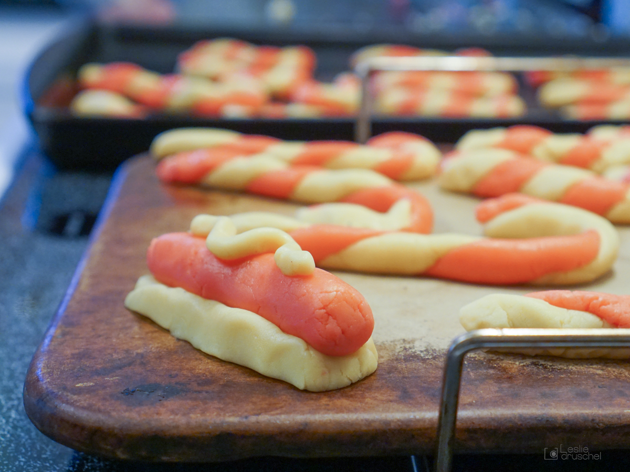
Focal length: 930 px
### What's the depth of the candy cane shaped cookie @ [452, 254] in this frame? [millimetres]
The candy cane shaped cookie @ [452, 254] sits about 248 millimetres away.

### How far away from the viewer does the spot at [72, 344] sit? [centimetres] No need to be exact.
Approximately 22 centimetres.

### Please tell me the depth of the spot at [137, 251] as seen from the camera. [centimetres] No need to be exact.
Roughly 26 centimetres from the viewpoint.

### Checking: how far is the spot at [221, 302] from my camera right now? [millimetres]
225 millimetres from the camera.

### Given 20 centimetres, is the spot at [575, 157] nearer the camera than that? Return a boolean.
false

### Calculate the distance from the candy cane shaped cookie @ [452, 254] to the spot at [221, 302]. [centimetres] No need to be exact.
approx 7 centimetres

